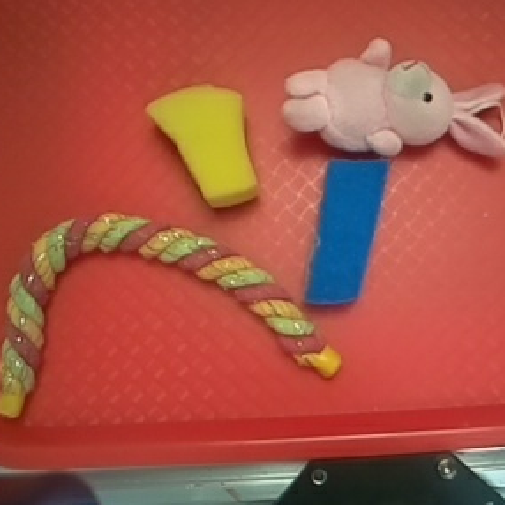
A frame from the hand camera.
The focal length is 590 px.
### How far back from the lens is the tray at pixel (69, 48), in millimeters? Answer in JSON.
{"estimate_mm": 297}

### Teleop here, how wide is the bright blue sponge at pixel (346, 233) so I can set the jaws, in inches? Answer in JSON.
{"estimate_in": 1.1}

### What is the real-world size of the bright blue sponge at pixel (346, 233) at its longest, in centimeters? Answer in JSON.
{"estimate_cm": 7.3}

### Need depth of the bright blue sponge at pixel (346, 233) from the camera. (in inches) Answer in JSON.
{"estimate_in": 11.3}

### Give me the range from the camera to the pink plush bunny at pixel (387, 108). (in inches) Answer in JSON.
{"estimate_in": 10.9}

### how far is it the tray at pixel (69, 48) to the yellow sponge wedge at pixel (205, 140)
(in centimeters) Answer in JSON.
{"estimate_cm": 9.7}

